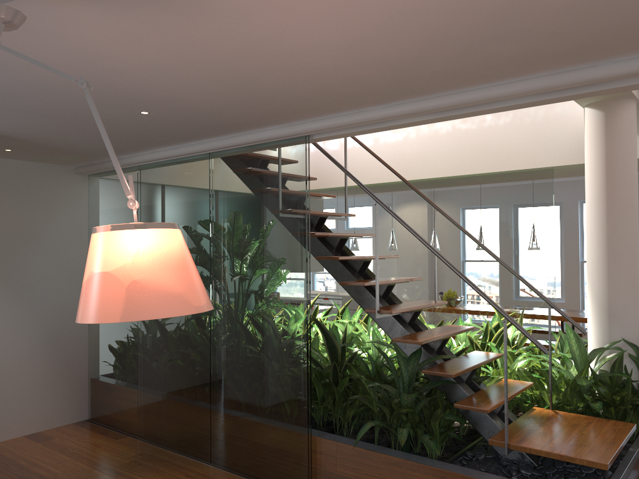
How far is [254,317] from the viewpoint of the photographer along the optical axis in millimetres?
3755

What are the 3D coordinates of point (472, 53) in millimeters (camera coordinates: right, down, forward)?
(613, -748, 2223)

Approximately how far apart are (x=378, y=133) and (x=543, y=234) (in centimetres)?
199

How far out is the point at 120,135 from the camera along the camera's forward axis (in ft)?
12.3

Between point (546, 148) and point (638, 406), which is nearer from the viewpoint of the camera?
point (638, 406)

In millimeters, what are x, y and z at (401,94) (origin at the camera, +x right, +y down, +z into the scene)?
(416, -736, 2807)

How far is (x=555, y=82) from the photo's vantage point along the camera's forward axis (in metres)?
2.46

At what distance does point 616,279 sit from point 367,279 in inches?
66.0

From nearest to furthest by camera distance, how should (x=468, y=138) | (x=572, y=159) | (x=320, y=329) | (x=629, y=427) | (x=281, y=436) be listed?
(x=629, y=427) → (x=281, y=436) → (x=320, y=329) → (x=572, y=159) → (x=468, y=138)

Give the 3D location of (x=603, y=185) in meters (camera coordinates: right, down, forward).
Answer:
(1.94, -0.37, 3.79)

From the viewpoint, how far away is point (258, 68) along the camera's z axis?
93.9 inches

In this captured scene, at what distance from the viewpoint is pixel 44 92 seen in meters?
2.72

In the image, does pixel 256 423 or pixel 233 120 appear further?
pixel 256 423

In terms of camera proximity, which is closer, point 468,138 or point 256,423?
point 256,423

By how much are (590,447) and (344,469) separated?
1.38 meters

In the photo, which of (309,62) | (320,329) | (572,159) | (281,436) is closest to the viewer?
(309,62)

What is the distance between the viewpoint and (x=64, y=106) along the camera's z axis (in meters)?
3.00

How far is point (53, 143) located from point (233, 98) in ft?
6.07

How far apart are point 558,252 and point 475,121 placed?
5.02 metres

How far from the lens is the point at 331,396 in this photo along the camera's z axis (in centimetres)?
384

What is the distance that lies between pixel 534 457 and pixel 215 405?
2.15 m

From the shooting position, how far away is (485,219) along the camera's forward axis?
17.4ft

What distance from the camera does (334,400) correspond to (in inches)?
155
